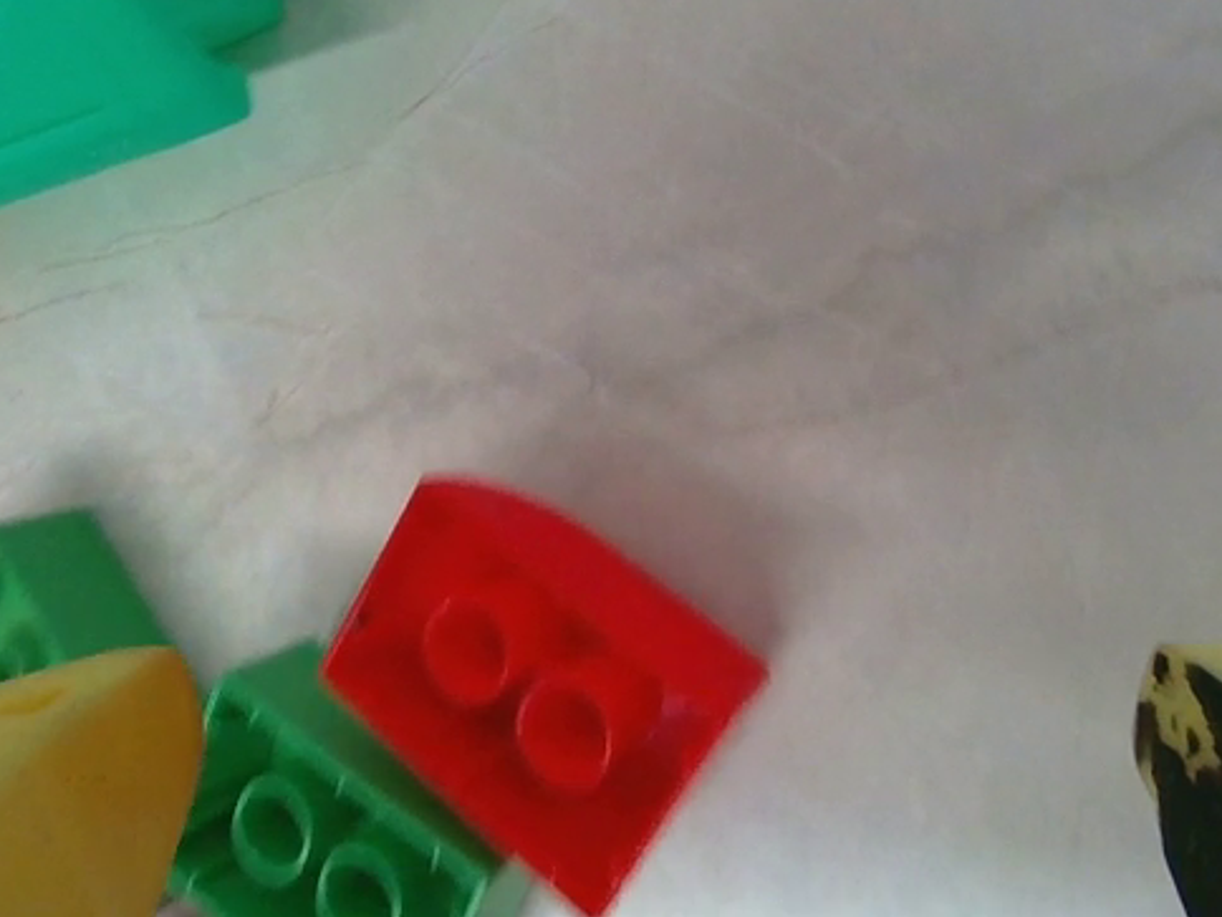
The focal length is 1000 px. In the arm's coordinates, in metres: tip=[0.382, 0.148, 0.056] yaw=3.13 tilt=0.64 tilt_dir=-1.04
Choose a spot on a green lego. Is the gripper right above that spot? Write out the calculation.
Green lego: at (36, 597)
Going straight down, the gripper lands at: (777, 611)
Error right in the picture ≈ -0.118 m
Error up in the picture ≈ -0.002 m
Picture right, in the arm's axes = (cos(yaw), sin(yaw)) = (cos(3.13), sin(3.13)) = (-1.000, 0.012)
Picture up, in the arm's axes = (-sin(yaw), cos(yaw)) = (-0.012, -1.000)
Move = error right · picture right + error up · picture up = -0.118 · (-1.000, 0.012) + (-0.002) · (-0.012, -1.000) = (0.118, 0.001) m
Goal = tip + move = (0.382, 0.148) + (0.118, 0.001) = (0.500, 0.149) m
Distance to move = √(0.118² + 0.001²) = 0.118 m
Lined up (within 0.02 m)? 0.118 ≥ 0.02, so no
